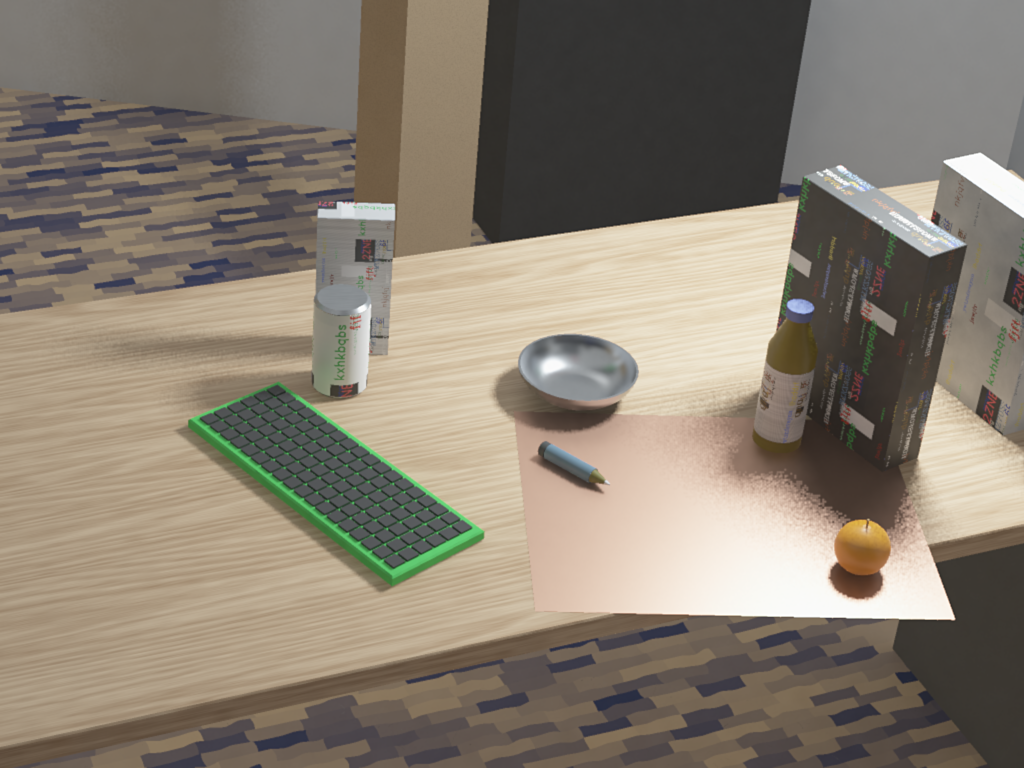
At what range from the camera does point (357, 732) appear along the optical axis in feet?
10.798

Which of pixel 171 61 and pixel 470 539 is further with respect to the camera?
pixel 171 61

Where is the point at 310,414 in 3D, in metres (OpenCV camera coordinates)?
(-0.231, 0.035, 2.341)

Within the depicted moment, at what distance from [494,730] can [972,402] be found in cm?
115.9

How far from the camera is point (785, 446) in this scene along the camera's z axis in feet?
7.784

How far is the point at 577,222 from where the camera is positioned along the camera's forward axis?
4.636m

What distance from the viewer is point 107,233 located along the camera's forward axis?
453.5 centimetres

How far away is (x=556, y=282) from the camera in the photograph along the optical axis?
8.725 feet

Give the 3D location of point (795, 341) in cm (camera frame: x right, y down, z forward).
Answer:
(31.9, -4.8, 230.2)

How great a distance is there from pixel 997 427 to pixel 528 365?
566mm

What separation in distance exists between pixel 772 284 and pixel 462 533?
0.712m

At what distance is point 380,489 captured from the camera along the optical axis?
7.343 ft

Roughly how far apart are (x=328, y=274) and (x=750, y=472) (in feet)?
1.794

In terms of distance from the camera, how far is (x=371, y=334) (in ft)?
8.096

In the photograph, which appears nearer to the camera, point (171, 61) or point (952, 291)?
point (952, 291)

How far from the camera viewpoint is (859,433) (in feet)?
7.791

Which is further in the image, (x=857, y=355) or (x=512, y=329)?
(x=512, y=329)
